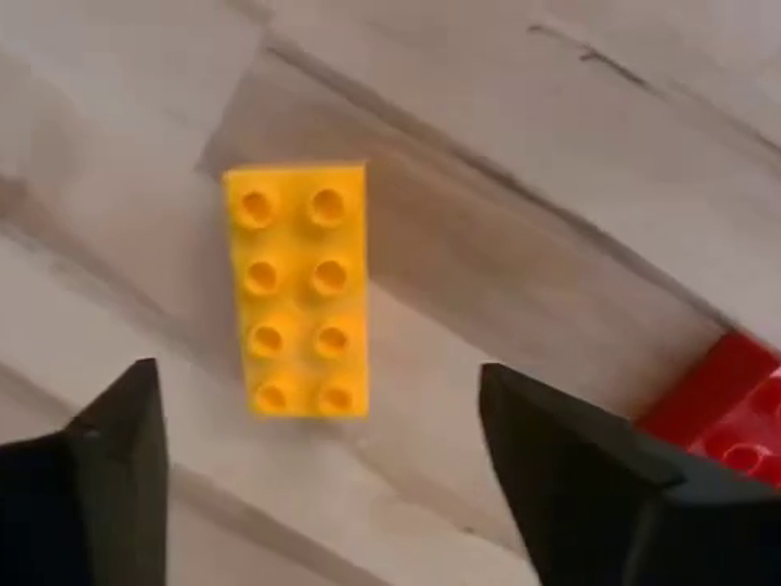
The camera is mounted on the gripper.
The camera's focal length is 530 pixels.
**Question:** If the red block @ (746, 414) were slid sideways to the farther side edge of the photo, which edge would it reach, right or left?
1) left
2) right
**Answer:** 1)

**Question:** If a banner gradually covered the image from the bottom up, which of the yellow block @ (293, 204) or the red block @ (746, 414) would be hidden first?
1) the yellow block
2) the red block
**Answer:** 2)

**Question:** Of the yellow block @ (293, 204) or the red block @ (746, 414), which one would someone be wrong to call the one on the left in this photo?
1) the red block
2) the yellow block
**Answer:** 1)

**Question:** If the picture were flipped upside down, would the red block @ (746, 414) be above the yellow block @ (293, 204)?
1) yes
2) no
**Answer:** 1)

